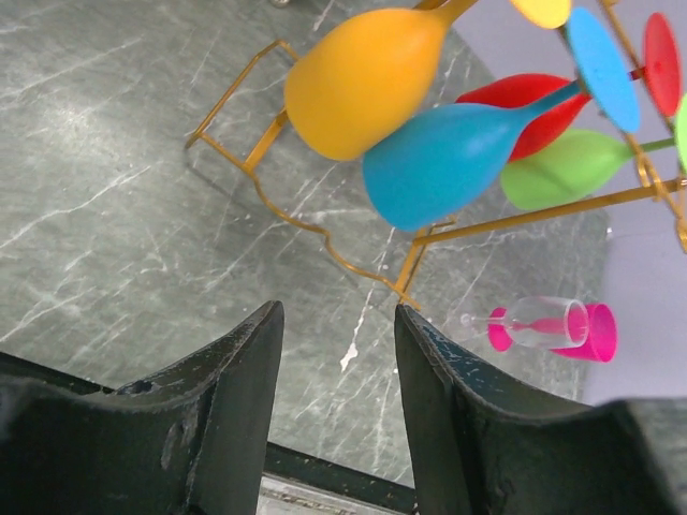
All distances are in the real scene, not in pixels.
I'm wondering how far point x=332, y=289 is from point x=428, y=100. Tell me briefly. They're about 352 mm apart.
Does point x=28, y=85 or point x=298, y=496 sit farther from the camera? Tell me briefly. That's point x=298, y=496.
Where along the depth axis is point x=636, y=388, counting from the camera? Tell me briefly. It's roughly 829 mm from the lens.
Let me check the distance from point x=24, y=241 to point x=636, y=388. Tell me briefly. Estimated: 1018 mm.
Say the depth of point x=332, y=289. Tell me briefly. 523 mm.
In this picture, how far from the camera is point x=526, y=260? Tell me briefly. The depth is 779 mm.
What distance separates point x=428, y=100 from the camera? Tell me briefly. Roughly 659 mm.
